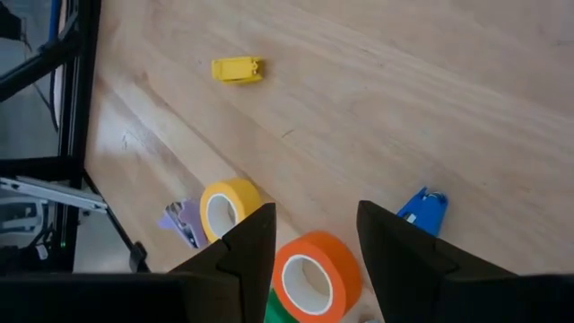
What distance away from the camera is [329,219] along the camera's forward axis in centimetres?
21.0

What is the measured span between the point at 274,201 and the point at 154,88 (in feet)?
0.703

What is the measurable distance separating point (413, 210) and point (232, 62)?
168 mm

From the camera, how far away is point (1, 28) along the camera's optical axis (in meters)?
2.845

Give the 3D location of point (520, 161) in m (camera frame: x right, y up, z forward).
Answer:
(0.113, 0.001, 0.139)

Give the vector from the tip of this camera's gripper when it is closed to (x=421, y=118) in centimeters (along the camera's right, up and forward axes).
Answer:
(6.6, 4.3, 5.6)

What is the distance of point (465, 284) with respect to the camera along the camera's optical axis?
5.0 cm

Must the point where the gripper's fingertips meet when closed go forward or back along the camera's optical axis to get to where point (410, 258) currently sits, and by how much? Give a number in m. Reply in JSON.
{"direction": "back", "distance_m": 0.041}

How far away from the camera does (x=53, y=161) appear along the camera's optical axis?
481mm

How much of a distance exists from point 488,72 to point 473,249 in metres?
0.093

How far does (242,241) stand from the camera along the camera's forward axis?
7.2cm

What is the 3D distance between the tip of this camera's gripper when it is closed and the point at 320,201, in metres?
0.106

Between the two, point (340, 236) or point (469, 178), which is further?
point (340, 236)

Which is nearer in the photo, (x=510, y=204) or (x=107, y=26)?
(x=510, y=204)

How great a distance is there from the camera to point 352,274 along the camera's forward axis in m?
0.193

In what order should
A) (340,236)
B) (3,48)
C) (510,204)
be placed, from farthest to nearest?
(3,48), (340,236), (510,204)

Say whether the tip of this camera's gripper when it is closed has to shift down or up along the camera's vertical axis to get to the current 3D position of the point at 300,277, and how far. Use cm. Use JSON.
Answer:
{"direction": "down", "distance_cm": 7.1}

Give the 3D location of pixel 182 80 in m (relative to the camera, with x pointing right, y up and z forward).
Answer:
(-0.111, 0.087, 0.304)

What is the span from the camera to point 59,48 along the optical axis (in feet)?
1.325

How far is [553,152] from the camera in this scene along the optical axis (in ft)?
0.431

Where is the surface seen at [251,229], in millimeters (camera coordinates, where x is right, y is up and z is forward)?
(-10, -18, 80)

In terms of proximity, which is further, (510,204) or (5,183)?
(5,183)

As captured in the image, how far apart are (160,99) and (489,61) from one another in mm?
316

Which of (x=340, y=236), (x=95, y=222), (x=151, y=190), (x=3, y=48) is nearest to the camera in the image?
(x=340, y=236)

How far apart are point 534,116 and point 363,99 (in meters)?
0.086

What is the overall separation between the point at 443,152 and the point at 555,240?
0.206 feet

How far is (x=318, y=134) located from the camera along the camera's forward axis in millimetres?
209
